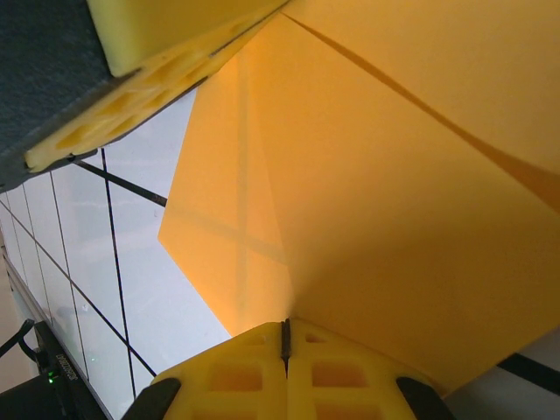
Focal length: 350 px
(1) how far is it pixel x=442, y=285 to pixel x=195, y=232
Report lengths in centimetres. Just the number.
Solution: 8.0
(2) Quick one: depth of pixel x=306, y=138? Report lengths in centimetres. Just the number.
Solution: 7.7
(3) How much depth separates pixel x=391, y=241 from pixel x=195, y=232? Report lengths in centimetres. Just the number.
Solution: 4.8
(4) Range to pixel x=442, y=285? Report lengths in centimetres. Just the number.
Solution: 6.3
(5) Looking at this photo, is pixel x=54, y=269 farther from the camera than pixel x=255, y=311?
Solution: yes
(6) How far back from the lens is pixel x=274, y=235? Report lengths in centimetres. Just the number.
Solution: 9.2
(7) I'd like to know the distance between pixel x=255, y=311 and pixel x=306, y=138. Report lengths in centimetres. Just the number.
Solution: 5.5
